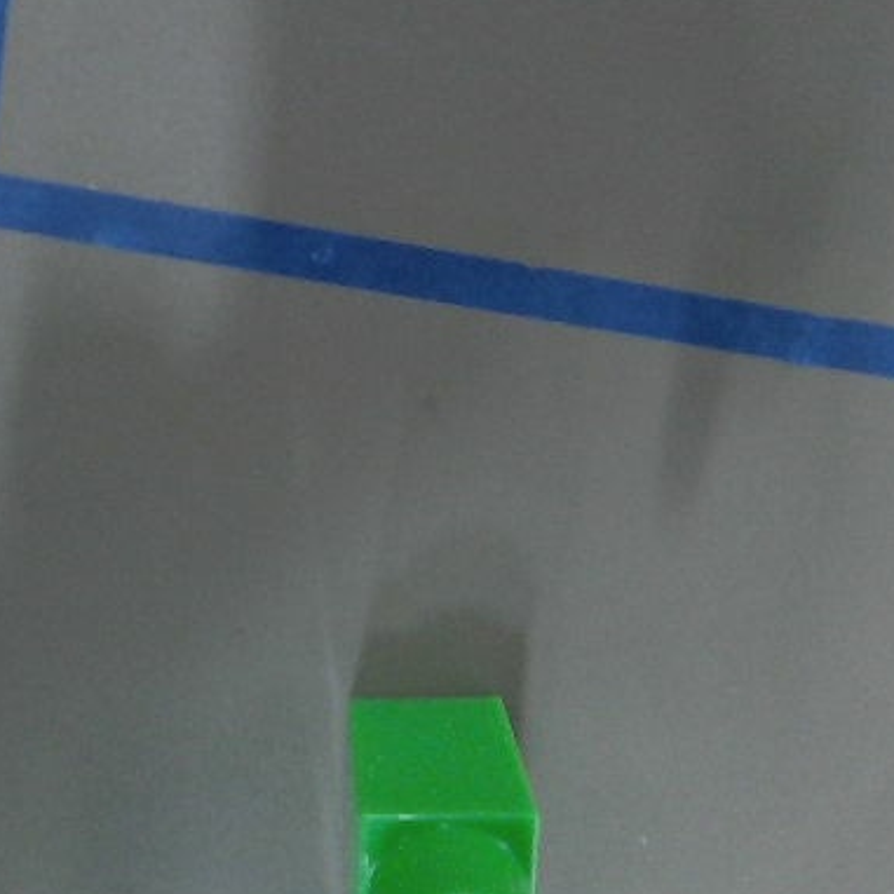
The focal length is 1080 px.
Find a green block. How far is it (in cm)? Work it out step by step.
Location: (447, 813)
Opposite edges: (356, 804), (532, 800)
Size in pixels = √((532 - 356)² + (804 - 800)²) = 176 px
Physical size ≈ 3.1 cm
Distance = focal length · physical size / size in pixels = 1080 · 3.1 / 176 = 19.0 cm
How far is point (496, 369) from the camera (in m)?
0.207
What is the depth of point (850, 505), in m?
0.215
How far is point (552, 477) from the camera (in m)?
0.212
